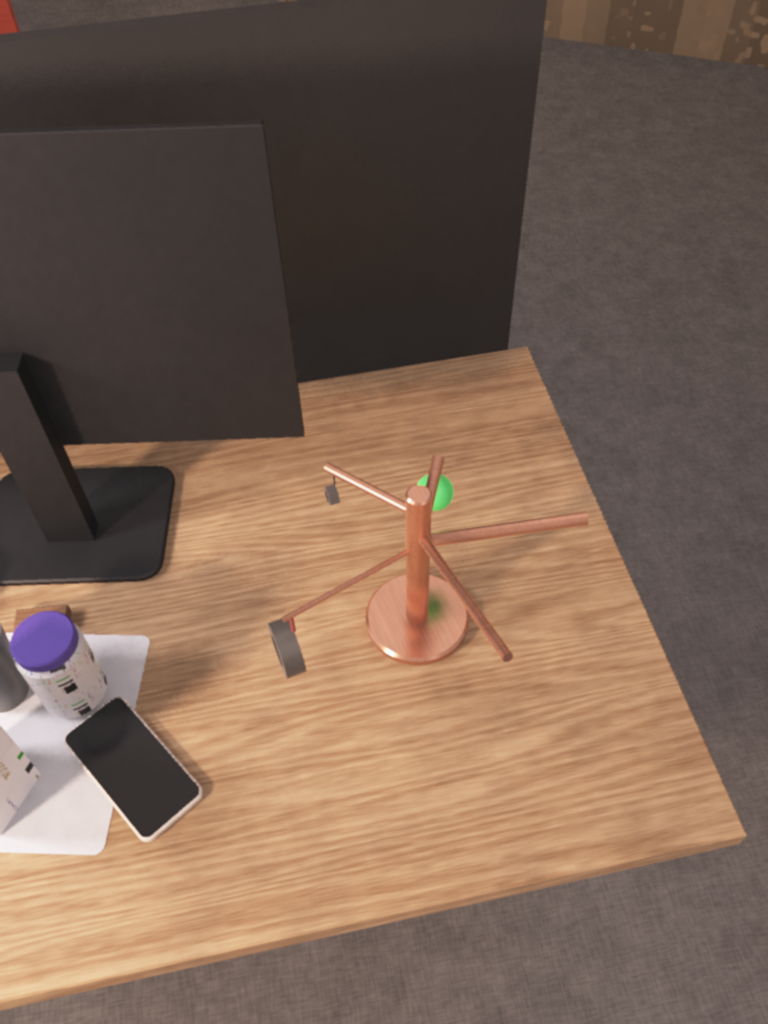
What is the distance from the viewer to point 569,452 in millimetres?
1151

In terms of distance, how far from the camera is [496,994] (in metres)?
1.528

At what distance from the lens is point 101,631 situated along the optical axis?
1005 mm

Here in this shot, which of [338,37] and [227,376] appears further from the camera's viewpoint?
[338,37]

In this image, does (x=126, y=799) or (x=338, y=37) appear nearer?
(x=126, y=799)

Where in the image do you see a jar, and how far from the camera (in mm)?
(58, 664), 862 mm

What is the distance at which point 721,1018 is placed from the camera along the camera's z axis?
1.499 meters

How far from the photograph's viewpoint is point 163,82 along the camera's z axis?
3.265ft

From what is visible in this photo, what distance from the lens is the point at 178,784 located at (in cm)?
88.7

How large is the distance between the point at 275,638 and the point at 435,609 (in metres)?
0.229

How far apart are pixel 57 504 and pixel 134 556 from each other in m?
0.104

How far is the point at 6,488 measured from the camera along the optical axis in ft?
3.680

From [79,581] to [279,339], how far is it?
0.386 m

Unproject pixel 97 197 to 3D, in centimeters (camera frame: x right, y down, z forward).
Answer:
(-23.4, -25.7, 74.5)

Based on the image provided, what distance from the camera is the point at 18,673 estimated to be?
3.043 feet

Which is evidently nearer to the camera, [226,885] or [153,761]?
[226,885]

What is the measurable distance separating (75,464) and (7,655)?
0.332 m

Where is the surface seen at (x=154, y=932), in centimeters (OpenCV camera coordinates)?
(-20.5, 37.5, 81.3)
